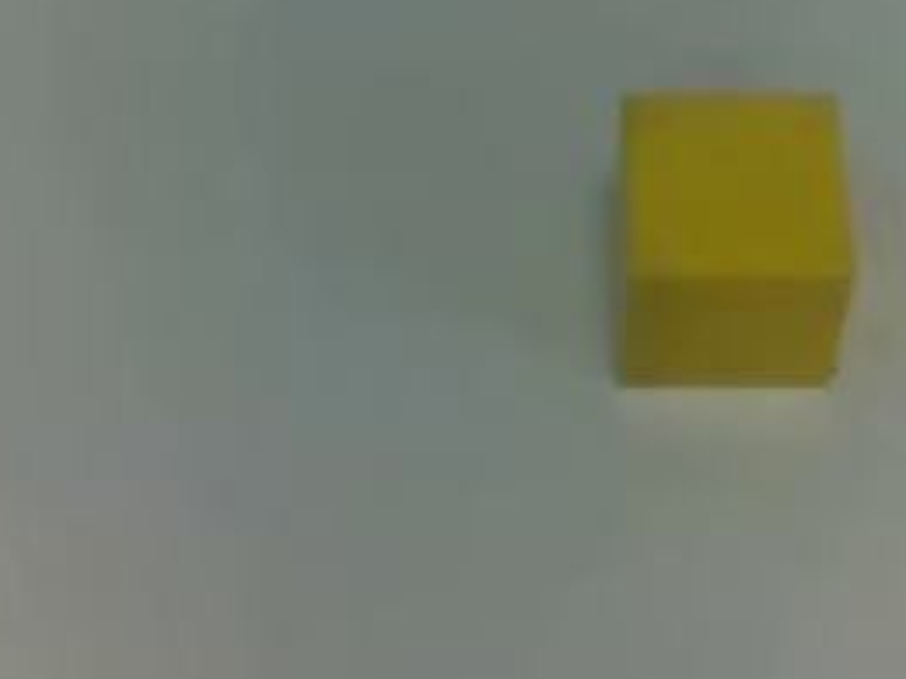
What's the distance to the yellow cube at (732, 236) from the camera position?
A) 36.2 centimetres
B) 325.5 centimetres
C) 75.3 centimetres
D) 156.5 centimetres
A
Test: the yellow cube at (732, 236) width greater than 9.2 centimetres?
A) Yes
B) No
B
